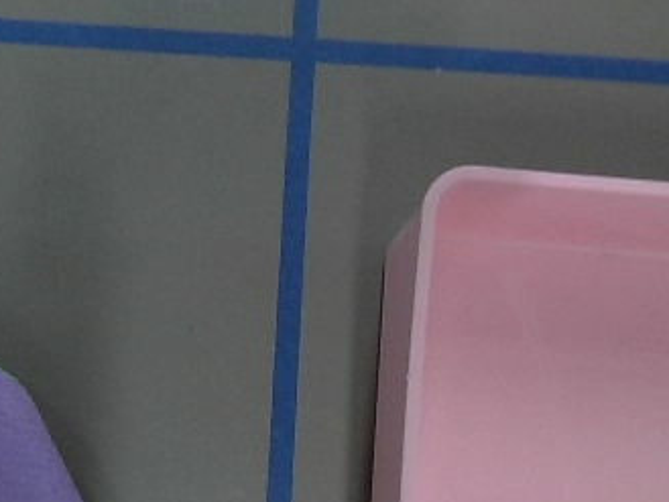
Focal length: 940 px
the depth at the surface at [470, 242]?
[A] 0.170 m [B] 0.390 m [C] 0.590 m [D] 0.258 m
[B] 0.390 m
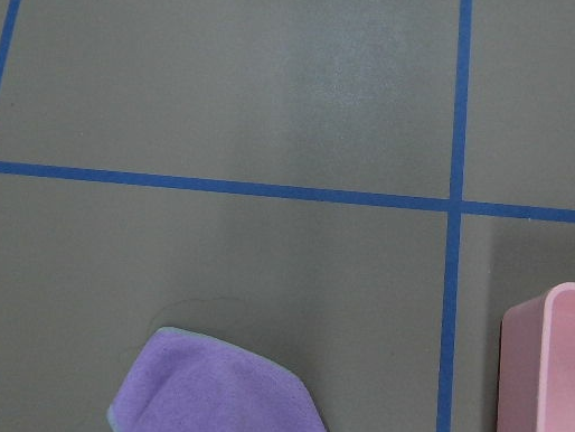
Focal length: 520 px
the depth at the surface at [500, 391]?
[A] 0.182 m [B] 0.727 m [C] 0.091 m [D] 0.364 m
[D] 0.364 m
